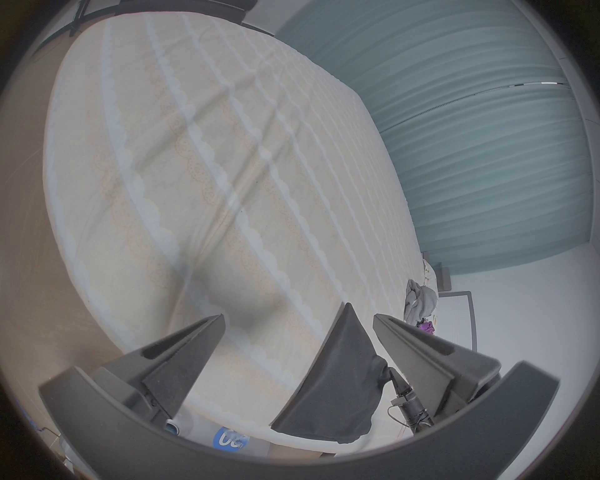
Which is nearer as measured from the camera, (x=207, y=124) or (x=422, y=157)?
(x=207, y=124)

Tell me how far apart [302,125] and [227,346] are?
1.155 ft

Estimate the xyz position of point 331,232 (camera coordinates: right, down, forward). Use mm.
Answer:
(53, -12, 267)

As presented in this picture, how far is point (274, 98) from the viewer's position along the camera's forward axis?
0.227 meters

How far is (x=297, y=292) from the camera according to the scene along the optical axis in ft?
0.637

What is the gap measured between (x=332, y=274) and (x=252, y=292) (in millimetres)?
138

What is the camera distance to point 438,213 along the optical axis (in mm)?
1244

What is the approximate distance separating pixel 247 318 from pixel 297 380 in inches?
4.42

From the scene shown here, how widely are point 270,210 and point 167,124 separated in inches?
5.76

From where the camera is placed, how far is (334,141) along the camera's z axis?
0.350 meters

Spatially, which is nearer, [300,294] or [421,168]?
[300,294]

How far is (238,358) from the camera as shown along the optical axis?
0.127 metres

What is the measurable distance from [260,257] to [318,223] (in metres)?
0.115

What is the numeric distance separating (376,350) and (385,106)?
1.651 m

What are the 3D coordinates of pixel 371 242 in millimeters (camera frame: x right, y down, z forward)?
(179, 7, 385)

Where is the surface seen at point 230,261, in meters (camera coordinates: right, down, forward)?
(-0.065, 0.020, 0.144)

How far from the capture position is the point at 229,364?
0.393 feet

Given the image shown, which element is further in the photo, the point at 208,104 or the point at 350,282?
the point at 350,282

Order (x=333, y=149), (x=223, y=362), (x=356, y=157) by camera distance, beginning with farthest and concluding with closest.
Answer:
1. (x=356, y=157)
2. (x=333, y=149)
3. (x=223, y=362)

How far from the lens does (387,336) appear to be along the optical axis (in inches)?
2.93

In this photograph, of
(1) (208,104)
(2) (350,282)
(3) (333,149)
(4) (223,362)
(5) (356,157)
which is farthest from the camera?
(5) (356,157)

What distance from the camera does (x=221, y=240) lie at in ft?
0.465

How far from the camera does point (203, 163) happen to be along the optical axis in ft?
0.450
